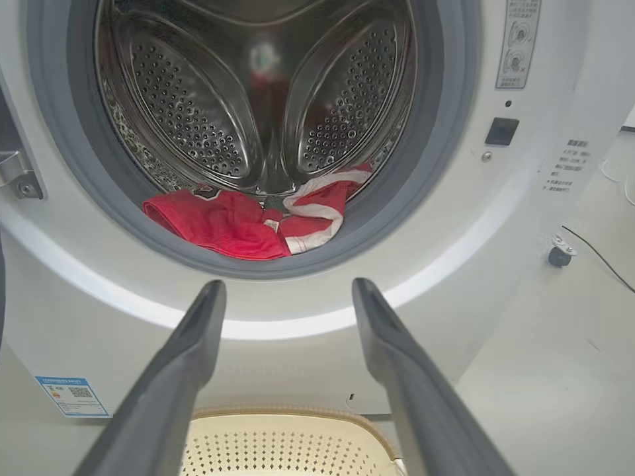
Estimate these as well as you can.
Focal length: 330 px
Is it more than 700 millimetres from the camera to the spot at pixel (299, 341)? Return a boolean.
false
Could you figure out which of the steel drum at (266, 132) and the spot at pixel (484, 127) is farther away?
the steel drum at (266, 132)
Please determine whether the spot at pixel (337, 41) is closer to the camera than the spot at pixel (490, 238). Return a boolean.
false
